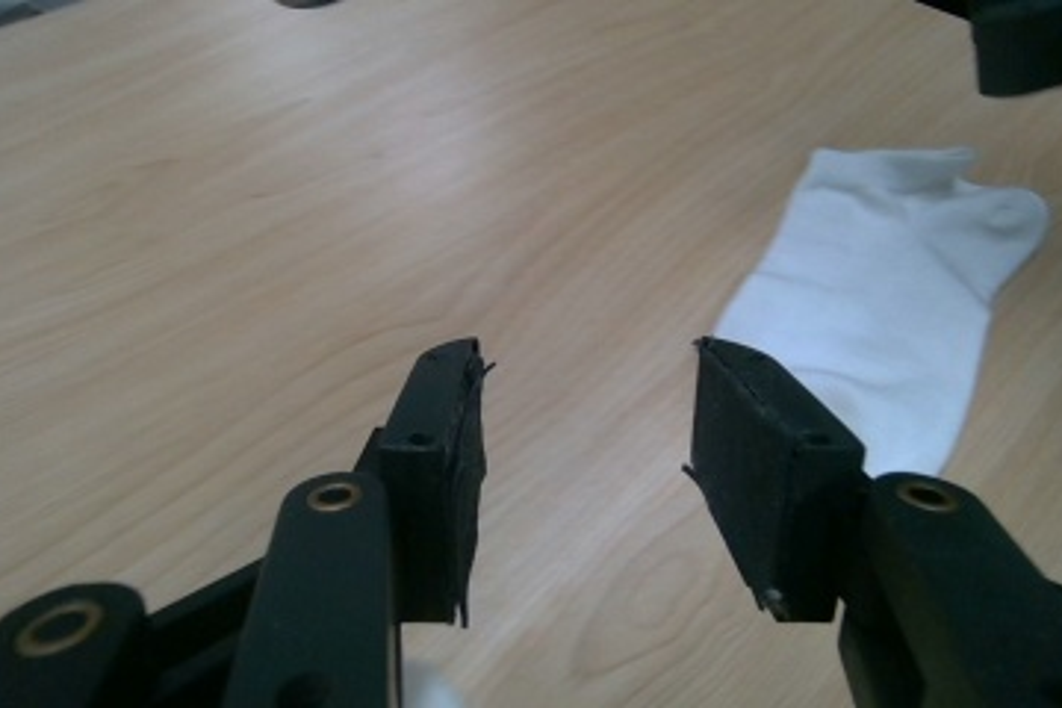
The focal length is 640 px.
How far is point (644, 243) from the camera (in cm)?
25.6
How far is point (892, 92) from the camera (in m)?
0.313
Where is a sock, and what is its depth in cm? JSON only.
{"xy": [901, 296], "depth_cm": 23.2}
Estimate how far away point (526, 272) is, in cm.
24.8
